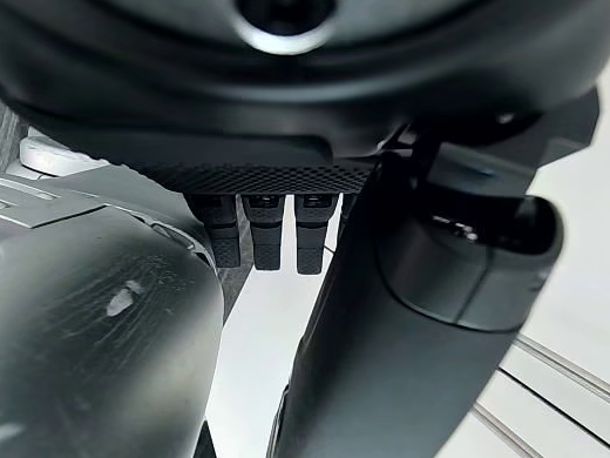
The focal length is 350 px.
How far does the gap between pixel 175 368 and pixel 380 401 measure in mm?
49

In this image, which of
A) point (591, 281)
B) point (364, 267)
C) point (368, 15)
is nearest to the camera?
point (368, 15)

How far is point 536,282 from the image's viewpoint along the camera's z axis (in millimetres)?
65

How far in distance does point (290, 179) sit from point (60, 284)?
6.1 cm

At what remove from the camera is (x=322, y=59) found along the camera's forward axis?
5.1 centimetres

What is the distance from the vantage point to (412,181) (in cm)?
6.3

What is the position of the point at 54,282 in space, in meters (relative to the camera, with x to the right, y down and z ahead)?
(-0.058, 0.012, 0.080)

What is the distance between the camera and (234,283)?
0.742 m

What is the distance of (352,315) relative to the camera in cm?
7.1

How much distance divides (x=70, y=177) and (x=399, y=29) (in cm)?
16.3

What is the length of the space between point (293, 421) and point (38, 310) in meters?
0.065

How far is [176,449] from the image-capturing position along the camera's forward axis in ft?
0.261

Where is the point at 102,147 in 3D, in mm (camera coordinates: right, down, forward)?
(-36, -14, 64)

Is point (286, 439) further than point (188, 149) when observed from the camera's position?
Yes

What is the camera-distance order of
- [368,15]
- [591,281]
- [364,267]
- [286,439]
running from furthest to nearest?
[591,281] → [286,439] → [364,267] → [368,15]

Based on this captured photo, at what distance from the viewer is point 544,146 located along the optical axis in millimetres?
63

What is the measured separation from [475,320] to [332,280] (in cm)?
2.9

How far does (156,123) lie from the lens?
5.7 centimetres

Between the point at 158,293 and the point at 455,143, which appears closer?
the point at 455,143

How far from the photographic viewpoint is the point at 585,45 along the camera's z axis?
5.2cm

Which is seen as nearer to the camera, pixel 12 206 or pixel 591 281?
pixel 12 206

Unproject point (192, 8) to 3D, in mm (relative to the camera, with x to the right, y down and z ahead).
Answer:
(-14, -27, 46)
